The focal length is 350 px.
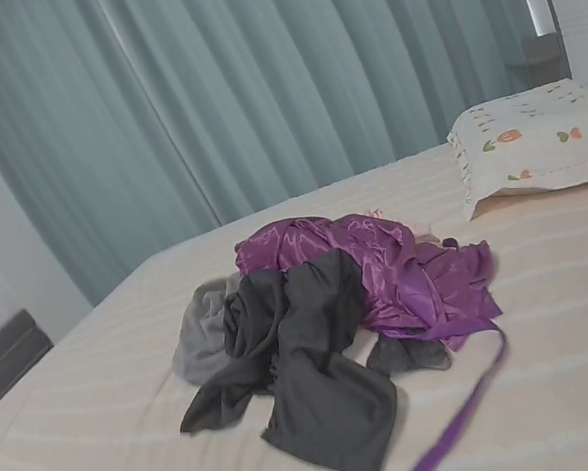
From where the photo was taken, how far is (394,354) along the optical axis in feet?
1.188

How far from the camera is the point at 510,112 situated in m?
0.819

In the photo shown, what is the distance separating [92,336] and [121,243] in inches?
54.40

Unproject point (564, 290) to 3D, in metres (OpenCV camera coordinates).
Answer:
(0.305, 0.048, 0.335)

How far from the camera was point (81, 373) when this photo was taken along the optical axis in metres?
0.797

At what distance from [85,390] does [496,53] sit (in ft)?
5.945

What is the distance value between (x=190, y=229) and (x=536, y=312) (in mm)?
1959

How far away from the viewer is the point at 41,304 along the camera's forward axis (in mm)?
2389

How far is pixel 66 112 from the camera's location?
1971 millimetres

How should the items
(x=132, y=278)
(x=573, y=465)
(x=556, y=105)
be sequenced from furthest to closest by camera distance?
(x=132, y=278)
(x=556, y=105)
(x=573, y=465)

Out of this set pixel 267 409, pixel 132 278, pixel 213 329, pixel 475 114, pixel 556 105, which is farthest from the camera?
pixel 132 278

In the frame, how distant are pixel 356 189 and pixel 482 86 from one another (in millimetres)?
806

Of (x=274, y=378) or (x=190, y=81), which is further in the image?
(x=190, y=81)

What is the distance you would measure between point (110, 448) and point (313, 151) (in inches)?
57.60

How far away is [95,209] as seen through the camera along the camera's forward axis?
224.4cm

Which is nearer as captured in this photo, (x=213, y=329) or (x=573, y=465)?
(x=573, y=465)

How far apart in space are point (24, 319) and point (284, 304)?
2750 mm

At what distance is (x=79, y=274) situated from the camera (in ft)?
8.543

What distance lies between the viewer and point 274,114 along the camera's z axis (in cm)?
165.5

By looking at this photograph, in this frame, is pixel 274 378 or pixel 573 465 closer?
pixel 573 465

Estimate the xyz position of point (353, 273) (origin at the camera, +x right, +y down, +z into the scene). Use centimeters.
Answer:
(7.7, 4.7, 45.1)

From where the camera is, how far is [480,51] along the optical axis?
1.315 metres

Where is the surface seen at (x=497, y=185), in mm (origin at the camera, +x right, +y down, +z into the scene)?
(351, -99, 572)
